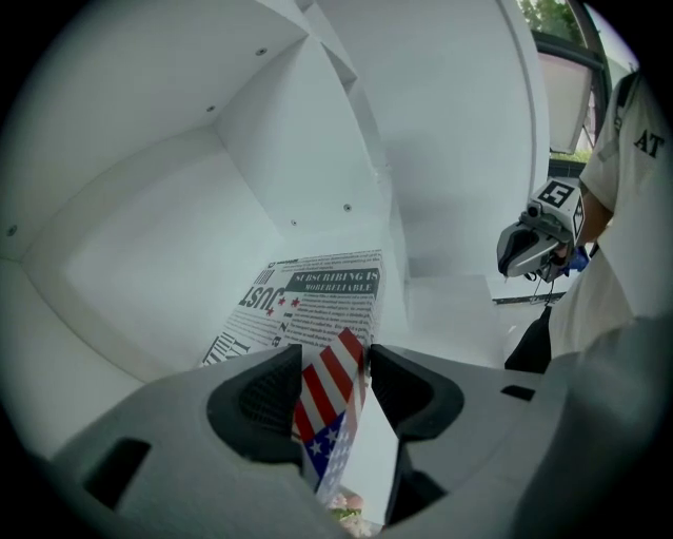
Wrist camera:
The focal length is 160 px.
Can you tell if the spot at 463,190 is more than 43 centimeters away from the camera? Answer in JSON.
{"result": true}
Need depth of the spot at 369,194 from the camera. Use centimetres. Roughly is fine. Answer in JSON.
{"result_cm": 24}
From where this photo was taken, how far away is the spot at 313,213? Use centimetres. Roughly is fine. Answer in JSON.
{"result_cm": 30}
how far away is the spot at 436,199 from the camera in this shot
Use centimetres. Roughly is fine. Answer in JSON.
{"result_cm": 69}
